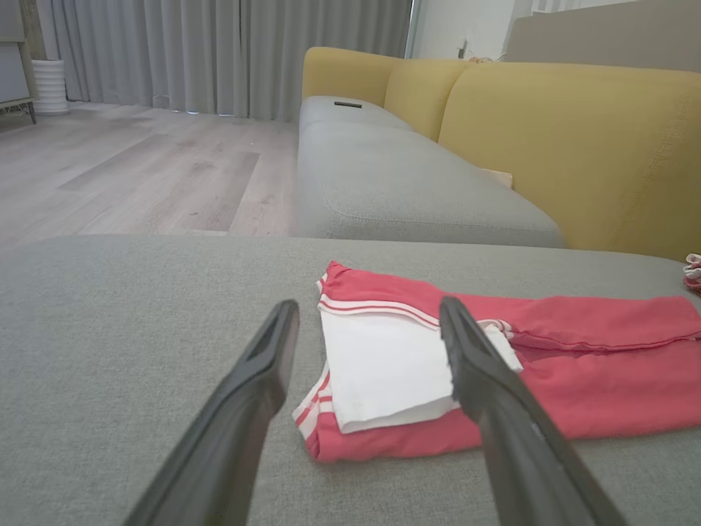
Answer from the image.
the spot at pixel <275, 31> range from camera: 331 cm
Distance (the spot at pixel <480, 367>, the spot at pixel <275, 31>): 393 cm
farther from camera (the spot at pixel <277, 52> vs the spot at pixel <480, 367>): the spot at pixel <277, 52>
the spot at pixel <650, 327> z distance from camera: 32 cm
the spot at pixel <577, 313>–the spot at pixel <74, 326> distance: 42 cm
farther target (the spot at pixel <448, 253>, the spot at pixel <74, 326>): the spot at pixel <448, 253>
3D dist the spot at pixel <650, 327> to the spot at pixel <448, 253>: 23 cm
